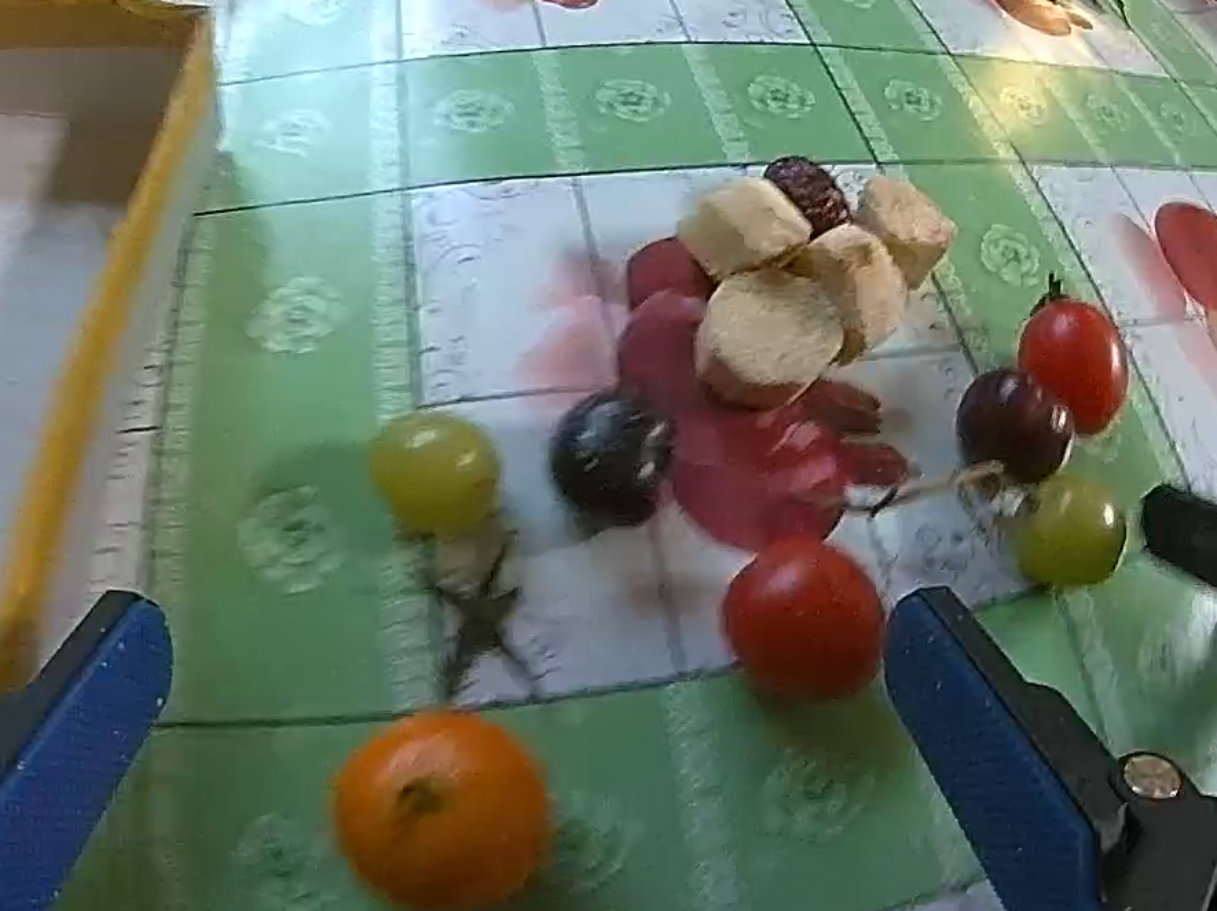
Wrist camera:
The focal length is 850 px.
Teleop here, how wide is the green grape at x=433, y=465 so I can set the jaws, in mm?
25 mm.
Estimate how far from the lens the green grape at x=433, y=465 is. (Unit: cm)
16.1 cm.
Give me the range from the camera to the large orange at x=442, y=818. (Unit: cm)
11.2 cm.
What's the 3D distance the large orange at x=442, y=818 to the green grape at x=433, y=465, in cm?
6.8 cm.
